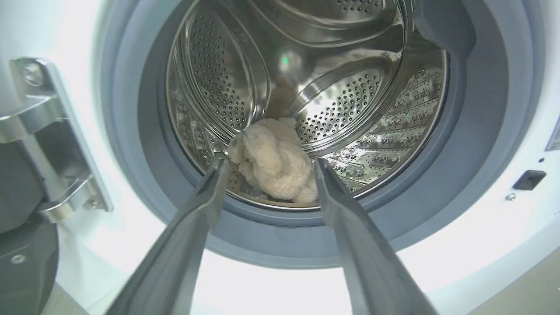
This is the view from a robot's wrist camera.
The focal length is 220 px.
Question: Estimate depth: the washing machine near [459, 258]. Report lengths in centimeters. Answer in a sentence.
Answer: Relative to the camera, the washing machine near [459, 258] sits at a depth of 22.6 cm.

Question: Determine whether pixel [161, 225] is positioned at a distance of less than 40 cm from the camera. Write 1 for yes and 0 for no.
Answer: 1

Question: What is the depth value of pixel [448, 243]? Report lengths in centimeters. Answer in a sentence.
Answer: The camera is separated from pixel [448, 243] by 21.5 cm.

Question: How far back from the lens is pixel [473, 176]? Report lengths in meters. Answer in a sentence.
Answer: The camera sees pixel [473, 176] at a depth of 0.186 m.

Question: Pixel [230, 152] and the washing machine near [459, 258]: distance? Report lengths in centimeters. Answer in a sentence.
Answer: The washing machine near [459, 258] lies at a distance from pixel [230, 152] of about 32.8 cm.

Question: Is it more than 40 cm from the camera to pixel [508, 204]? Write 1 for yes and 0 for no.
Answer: 0

